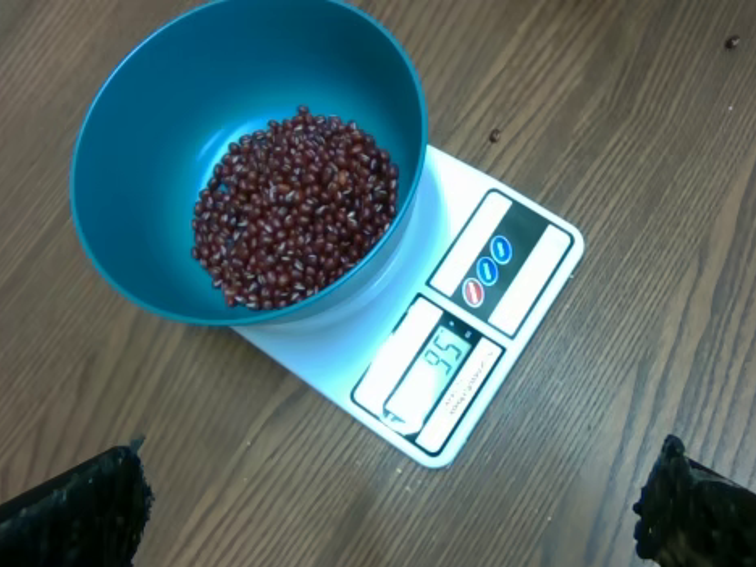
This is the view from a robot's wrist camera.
gripper-frame in-plane TCP move to the blue bowl at (x=144, y=146): left by 0.137 metres, then up by 0.021 metres
gap fingertips the white scale at (x=508, y=265): 0.204 metres
